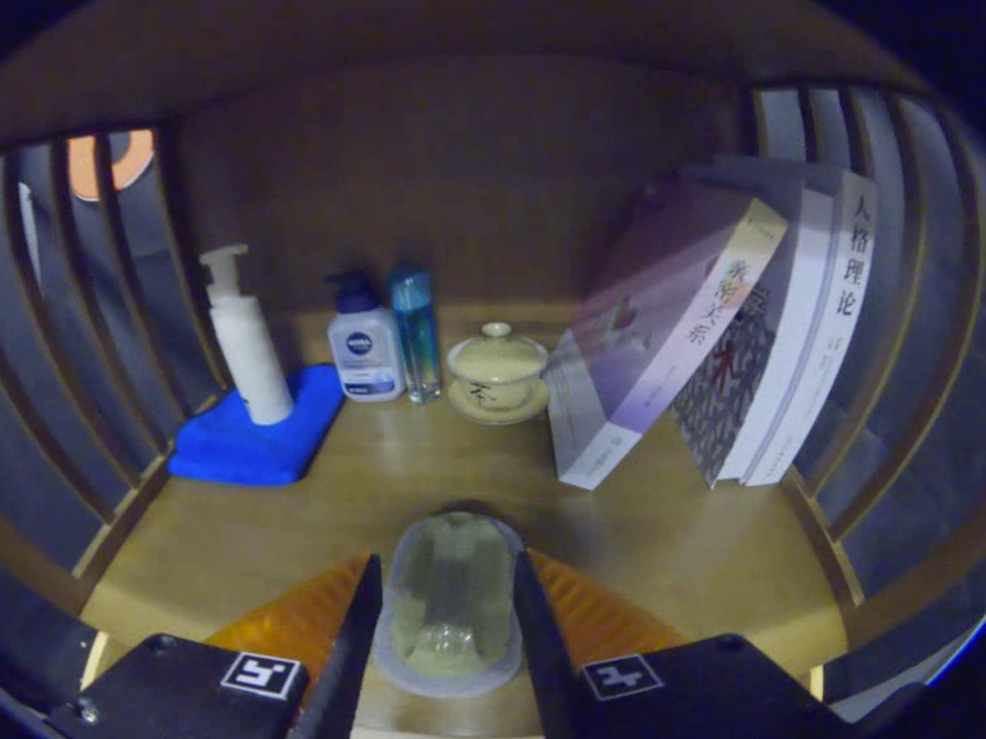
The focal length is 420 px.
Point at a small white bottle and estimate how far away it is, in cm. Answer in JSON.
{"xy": [365, 351], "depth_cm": 35.3}
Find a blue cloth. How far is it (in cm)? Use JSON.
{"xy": [252, 440], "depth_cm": 31.2}
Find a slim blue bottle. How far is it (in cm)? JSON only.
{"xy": [415, 332], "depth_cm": 33.9}
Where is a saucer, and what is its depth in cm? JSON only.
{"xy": [500, 414], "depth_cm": 33.2}
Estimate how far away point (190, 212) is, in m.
0.316
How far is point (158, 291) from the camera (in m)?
0.315
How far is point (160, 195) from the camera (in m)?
0.276
